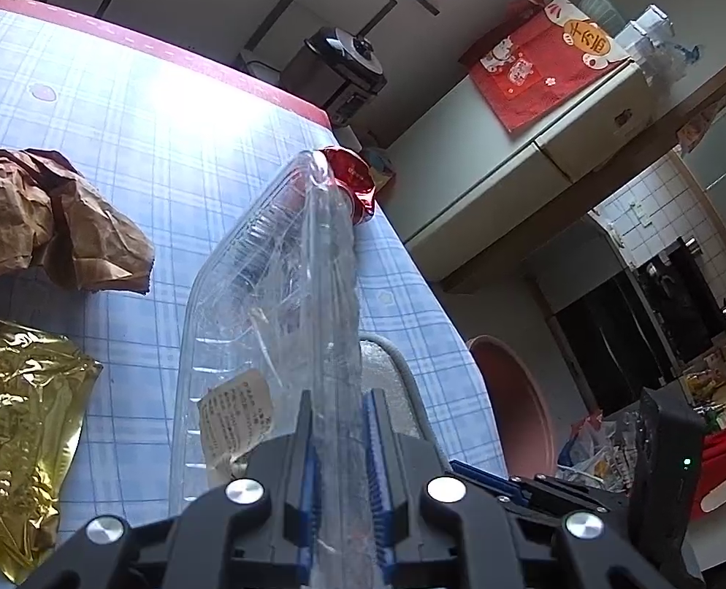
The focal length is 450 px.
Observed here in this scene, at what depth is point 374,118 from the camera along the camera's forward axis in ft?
6.273

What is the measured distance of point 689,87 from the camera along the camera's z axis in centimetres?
143.9

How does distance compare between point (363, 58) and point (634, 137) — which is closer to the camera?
point (363, 58)

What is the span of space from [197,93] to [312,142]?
17.0 cm

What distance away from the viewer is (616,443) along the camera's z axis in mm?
2482

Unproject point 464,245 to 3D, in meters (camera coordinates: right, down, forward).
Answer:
(0.454, -0.217, 1.965)

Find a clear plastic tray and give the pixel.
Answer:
[283,339]

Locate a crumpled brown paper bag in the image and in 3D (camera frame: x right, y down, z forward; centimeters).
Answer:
[12, 222], at (-17.2, -3.6, 17.0)

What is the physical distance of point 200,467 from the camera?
15.8 centimetres

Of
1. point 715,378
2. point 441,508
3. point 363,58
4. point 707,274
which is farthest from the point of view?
point 707,274

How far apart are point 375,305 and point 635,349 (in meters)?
3.146

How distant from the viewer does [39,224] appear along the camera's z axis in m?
0.202

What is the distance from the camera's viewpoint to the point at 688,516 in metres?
0.162

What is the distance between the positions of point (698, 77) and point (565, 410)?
2.168m

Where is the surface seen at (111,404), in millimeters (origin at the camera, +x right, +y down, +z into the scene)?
(-147, 65, 229)

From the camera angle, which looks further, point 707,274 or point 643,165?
point 707,274

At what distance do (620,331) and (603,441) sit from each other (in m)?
1.006

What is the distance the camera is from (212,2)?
3.673ft

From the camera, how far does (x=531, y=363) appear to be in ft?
8.801
